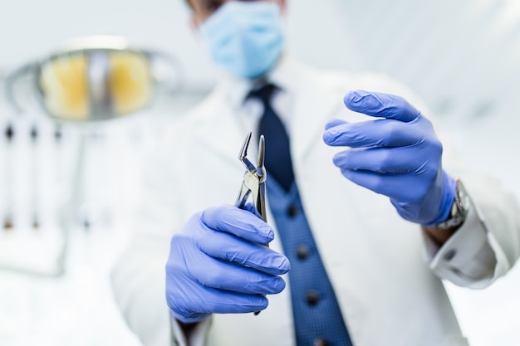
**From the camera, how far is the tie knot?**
99.5 centimeters

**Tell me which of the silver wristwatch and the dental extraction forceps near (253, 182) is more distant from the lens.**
the silver wristwatch

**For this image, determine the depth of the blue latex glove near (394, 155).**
66.5 centimeters

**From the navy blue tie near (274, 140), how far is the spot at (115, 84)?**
24.6 centimeters

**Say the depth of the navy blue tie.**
90.3 centimeters

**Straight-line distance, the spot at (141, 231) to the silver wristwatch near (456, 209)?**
44.4 centimeters

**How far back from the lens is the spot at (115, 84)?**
91.2 centimeters

